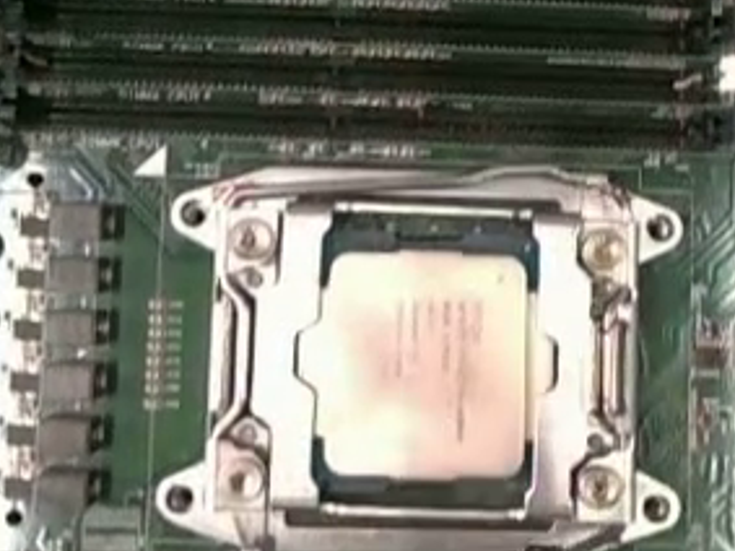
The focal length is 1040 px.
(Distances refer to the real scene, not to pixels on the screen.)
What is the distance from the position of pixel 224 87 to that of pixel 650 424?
0.359 feet

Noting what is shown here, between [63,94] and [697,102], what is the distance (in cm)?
12.6

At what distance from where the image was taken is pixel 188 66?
8.19 inches

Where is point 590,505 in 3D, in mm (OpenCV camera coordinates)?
(43, 44, 200)

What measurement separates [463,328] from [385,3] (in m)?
0.068

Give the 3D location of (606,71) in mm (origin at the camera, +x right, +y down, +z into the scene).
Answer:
(49, -41, 204)

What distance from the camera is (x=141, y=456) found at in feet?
0.685

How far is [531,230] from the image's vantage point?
0.664ft

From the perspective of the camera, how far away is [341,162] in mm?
208

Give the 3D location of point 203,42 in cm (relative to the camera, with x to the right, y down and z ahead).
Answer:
(-3.3, -4.7, 20.9)

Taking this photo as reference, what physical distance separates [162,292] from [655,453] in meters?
0.104

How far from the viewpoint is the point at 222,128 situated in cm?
20.9

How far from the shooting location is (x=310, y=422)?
201 mm

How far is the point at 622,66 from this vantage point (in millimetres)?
205

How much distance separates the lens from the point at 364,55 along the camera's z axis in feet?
0.678

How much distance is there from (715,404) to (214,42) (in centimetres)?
12.5

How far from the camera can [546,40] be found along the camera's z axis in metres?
0.205

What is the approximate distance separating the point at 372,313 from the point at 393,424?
0.071 ft
